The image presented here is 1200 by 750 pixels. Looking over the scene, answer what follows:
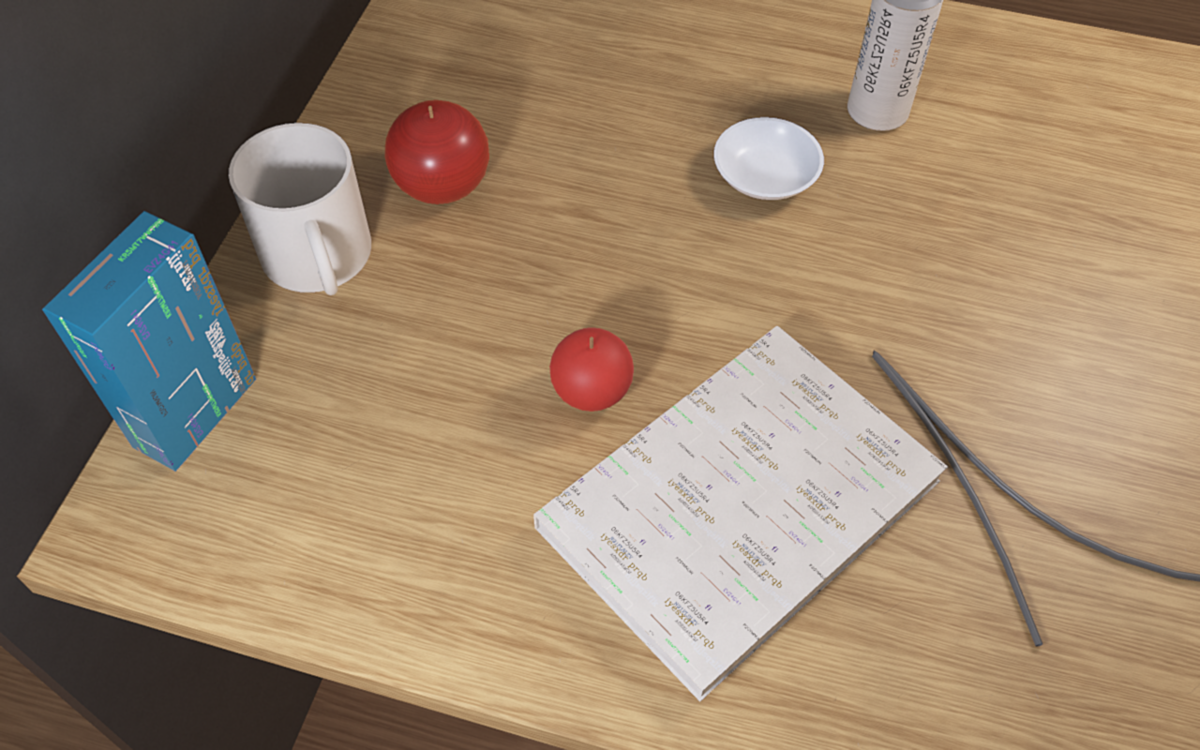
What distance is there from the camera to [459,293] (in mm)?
903

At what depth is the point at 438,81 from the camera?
103.5cm

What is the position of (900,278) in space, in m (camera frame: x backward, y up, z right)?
(-0.912, 0.075, 0.234)

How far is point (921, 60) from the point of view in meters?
0.94

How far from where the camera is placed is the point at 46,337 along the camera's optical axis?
2.777ft

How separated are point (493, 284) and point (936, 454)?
35.3 centimetres

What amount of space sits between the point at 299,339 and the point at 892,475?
0.44 metres

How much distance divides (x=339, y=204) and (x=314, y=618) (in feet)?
0.97

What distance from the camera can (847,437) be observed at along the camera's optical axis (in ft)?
2.65

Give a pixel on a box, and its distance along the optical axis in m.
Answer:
(154, 338), 0.732 m

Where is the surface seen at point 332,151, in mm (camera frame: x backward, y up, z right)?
(-886, 169, -203)

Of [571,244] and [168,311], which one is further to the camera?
[571,244]

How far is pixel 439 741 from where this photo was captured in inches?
61.99

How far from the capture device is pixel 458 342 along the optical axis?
34.52 inches

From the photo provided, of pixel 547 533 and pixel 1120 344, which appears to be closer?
pixel 547 533

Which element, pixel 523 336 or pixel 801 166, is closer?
pixel 523 336

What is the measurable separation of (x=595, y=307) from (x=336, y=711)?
36.94 inches

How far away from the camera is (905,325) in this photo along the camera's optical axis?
886mm
